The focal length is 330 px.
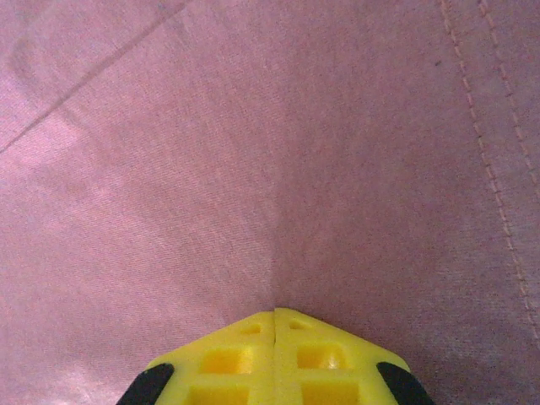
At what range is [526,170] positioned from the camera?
6.7 centimetres

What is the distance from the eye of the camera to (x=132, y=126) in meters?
0.100

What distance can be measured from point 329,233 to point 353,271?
1.2 centimetres

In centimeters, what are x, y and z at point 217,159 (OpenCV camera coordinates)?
(-1.5, -1.2, 9.2)

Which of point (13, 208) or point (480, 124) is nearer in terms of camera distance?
point (480, 124)

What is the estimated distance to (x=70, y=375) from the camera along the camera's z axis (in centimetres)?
13.7

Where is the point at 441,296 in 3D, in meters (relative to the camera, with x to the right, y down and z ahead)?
(0.041, 0.022, 0.078)

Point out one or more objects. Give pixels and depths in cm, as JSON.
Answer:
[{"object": "maroon cloth", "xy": [253, 126], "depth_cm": 8.7}]

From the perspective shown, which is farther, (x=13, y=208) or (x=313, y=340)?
(x=13, y=208)

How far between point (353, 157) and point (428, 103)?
0.020m

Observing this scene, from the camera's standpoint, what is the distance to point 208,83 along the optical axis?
0.088 m

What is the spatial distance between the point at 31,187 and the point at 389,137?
0.126 meters

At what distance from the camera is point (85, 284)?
0.400ft

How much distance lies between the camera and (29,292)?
5.31 inches

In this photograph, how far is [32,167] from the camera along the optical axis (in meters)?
0.119

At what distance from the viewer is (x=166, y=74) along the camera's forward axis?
0.092m

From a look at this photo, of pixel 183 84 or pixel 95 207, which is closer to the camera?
pixel 183 84
